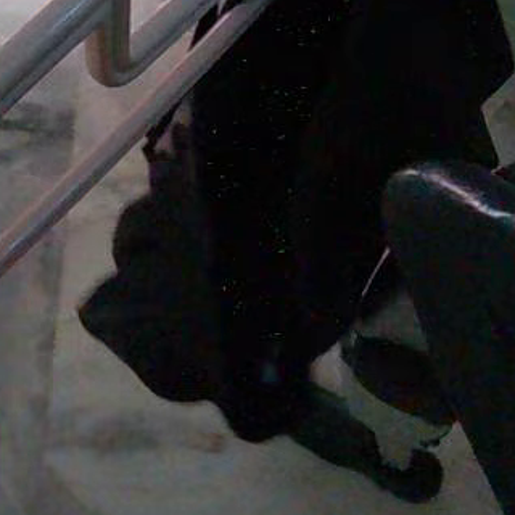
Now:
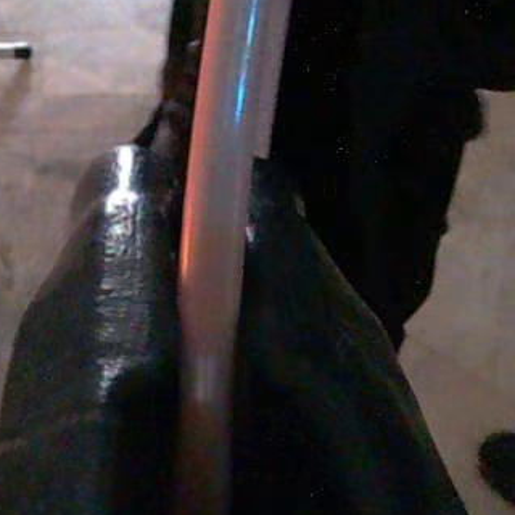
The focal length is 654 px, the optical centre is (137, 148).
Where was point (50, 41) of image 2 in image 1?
out of view
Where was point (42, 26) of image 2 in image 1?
out of view
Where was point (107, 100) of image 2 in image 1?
out of view
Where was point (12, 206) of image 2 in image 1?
out of view
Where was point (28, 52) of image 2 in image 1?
out of view
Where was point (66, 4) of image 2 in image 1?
out of view
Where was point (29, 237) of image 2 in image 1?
out of view
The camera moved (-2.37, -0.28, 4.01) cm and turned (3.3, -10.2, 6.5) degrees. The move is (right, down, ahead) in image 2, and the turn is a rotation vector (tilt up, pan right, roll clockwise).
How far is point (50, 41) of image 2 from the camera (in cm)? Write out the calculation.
In image 1: out of view, so can't triangulate
Depth by eye ≈ 111.2 cm
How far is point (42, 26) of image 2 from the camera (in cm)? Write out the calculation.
In image 1: out of view, so can't triangulate
Depth by eye ≈ 113.6 cm
